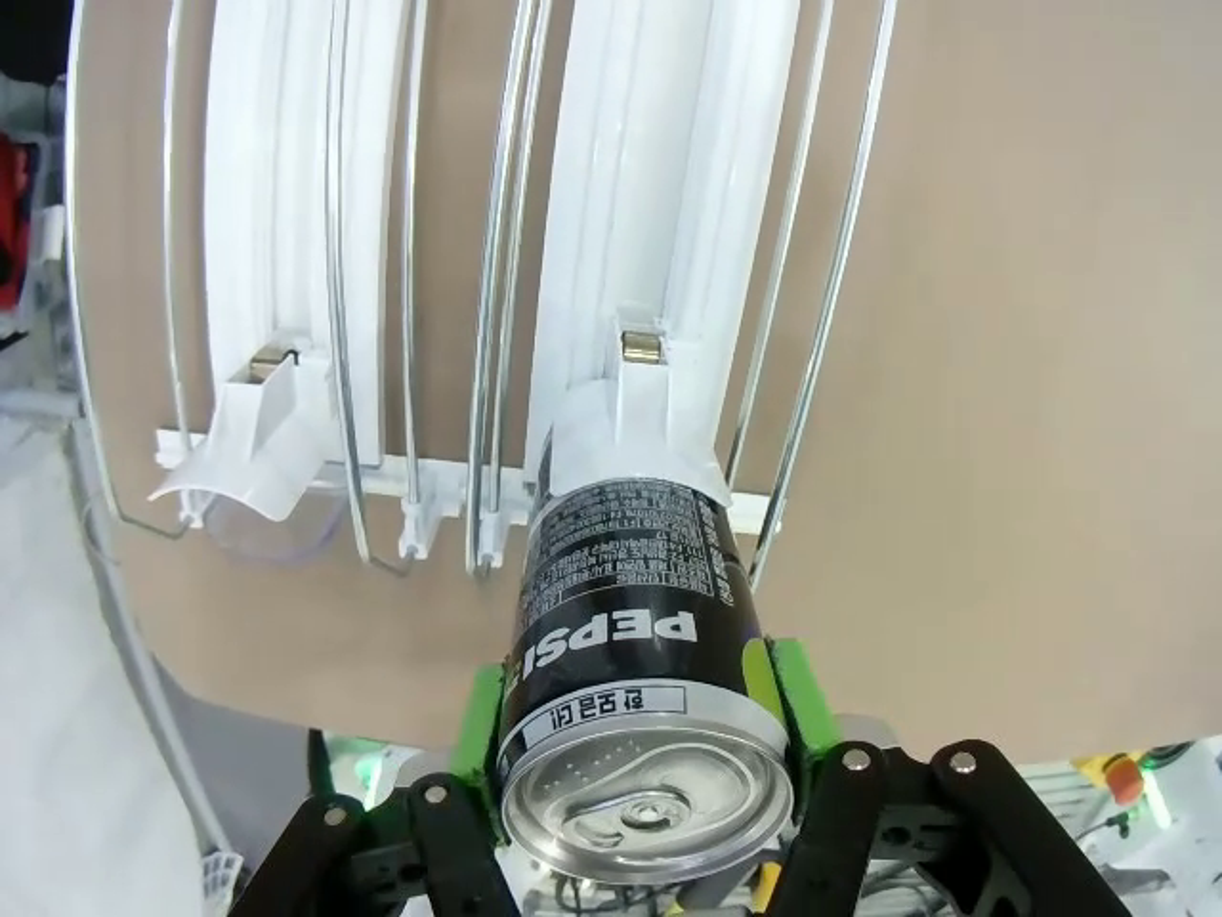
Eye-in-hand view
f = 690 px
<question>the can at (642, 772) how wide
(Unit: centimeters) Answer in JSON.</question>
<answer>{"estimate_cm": 4.9}</answer>
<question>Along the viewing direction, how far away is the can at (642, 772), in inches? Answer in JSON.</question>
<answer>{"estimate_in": 4.2}</answer>
